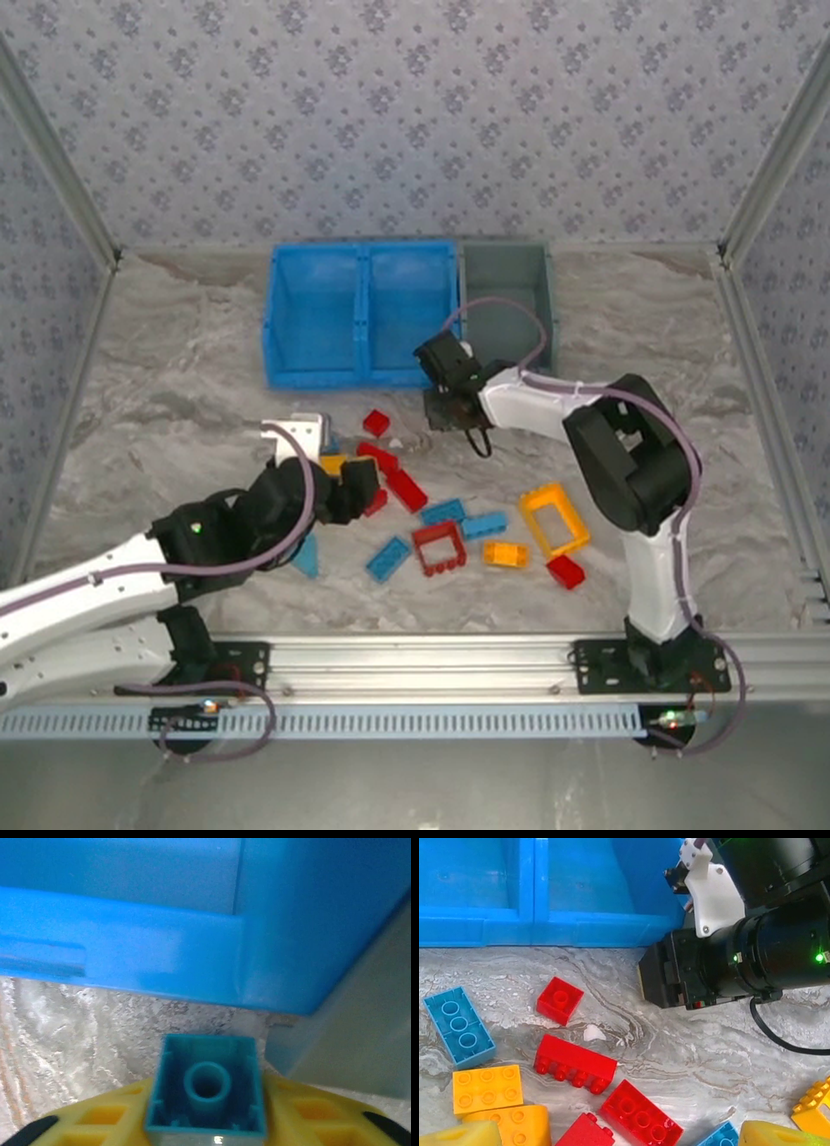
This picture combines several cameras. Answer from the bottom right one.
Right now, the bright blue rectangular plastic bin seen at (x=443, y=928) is 25.0 cm from the gripper tips.
